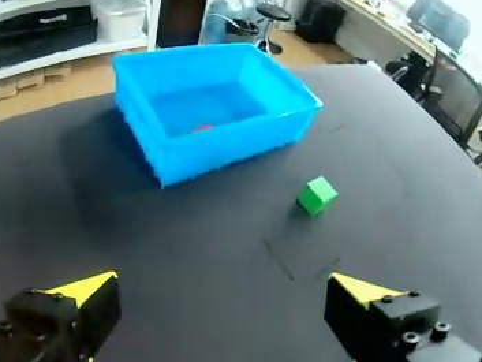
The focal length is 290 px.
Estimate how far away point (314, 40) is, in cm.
267.1
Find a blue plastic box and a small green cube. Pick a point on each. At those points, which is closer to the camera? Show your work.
Blue plastic box: pixel (204, 108), depth ≈ 39.9 cm
Small green cube: pixel (320, 193), depth ≈ 30.9 cm
Compare the depths: 30.9 < 39.9
Answer: small green cube
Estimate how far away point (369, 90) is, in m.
0.607
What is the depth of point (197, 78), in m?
0.415
